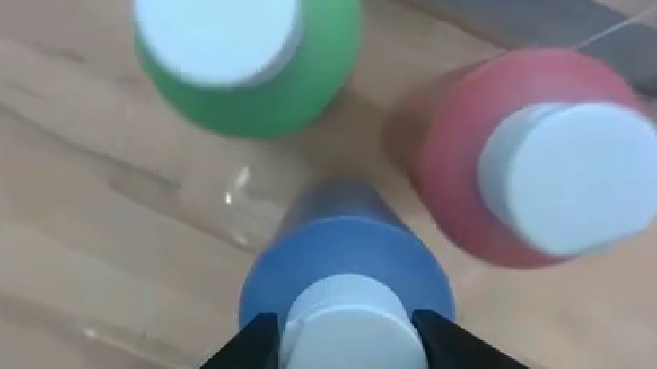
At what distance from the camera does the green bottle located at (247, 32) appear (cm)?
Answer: Looks like 8.7 cm.
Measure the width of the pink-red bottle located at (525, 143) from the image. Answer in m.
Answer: It measures about 0.049 m.
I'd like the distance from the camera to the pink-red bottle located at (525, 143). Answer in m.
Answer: The depth is 0.088 m.
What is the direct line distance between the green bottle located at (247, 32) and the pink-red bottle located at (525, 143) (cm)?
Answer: It comes to 5.1 cm.
